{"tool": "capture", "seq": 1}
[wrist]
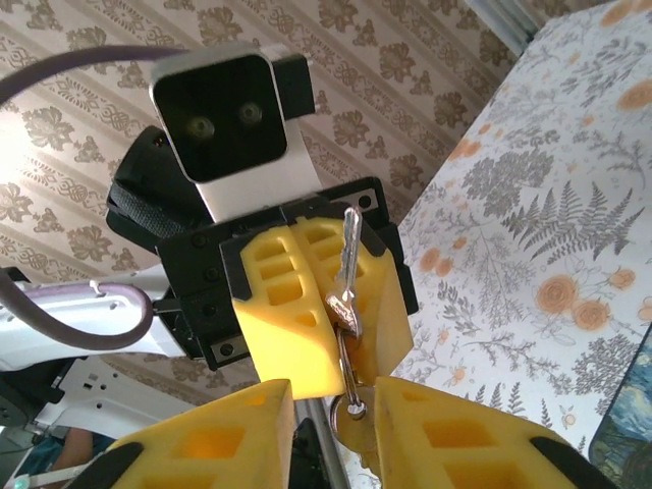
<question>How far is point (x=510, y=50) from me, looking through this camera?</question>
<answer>74.3 cm</answer>
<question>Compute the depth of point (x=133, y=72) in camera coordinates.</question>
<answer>62.5 cm</answer>
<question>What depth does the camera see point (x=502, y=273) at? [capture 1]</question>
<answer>45.2 cm</answer>
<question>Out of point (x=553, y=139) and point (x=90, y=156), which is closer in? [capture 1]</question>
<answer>Point (x=553, y=139)</answer>
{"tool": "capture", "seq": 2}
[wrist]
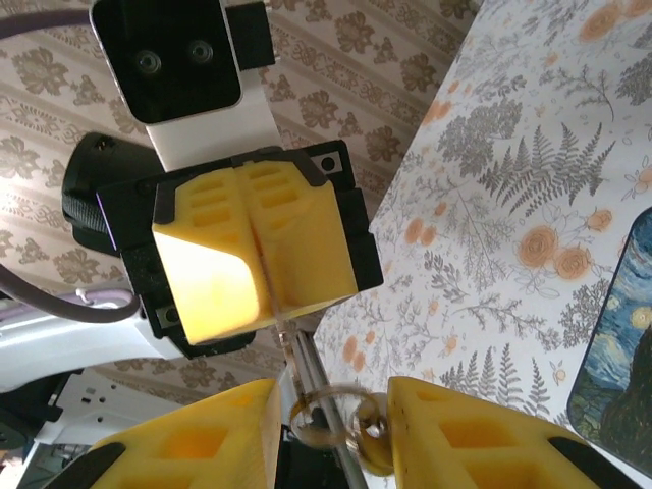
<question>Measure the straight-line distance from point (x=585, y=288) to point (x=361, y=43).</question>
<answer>55.9 cm</answer>
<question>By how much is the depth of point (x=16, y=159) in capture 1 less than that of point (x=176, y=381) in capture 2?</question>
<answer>16.0 cm</answer>
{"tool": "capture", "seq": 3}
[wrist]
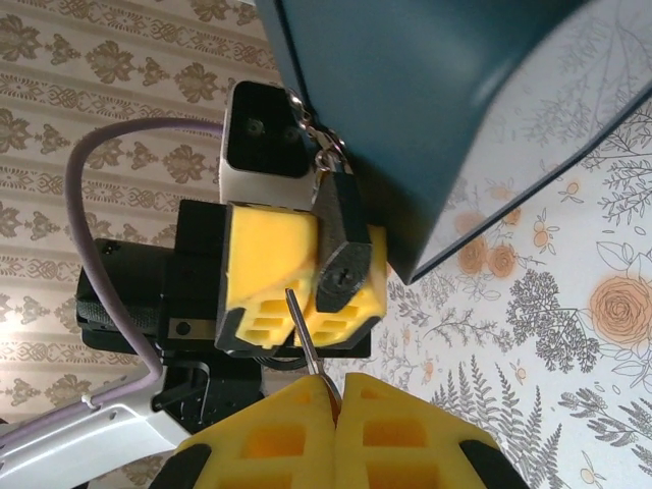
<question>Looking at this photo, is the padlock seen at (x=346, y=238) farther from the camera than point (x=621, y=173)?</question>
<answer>No</answer>
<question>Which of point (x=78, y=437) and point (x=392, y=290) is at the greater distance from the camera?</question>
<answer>Point (x=392, y=290)</answer>
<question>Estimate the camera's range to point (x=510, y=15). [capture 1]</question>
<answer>69.7 cm</answer>
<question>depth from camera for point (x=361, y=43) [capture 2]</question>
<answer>68.7 cm</answer>
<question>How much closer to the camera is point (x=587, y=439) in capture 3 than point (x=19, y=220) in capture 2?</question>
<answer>40.1 cm</answer>
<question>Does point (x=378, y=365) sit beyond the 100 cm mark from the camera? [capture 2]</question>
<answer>No</answer>
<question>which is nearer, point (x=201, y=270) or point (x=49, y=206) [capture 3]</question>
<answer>Point (x=201, y=270)</answer>
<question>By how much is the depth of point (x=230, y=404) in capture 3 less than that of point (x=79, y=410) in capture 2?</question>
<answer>10.8 cm</answer>
